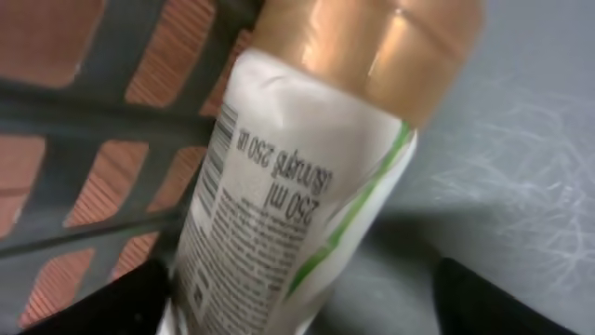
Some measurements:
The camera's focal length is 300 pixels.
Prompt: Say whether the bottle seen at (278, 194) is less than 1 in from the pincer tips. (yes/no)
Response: no

